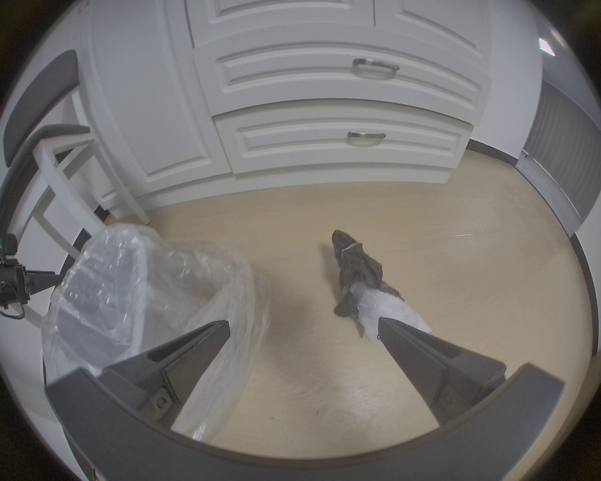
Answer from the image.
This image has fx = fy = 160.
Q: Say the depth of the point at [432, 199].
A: The distance between the lens and the point at [432, 199] is 45.2cm.
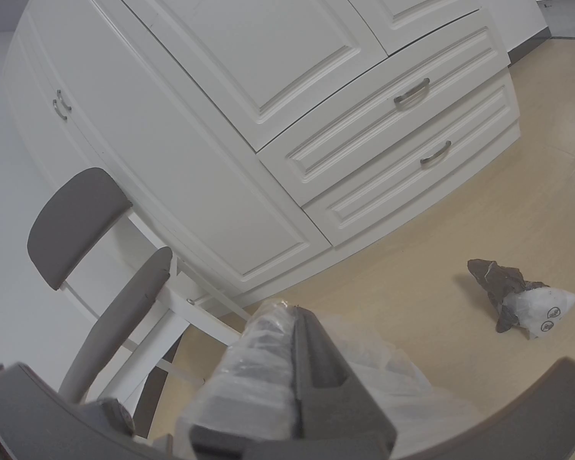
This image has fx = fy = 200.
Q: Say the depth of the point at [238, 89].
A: The distance between the lens and the point at [238, 89] is 37.4cm.
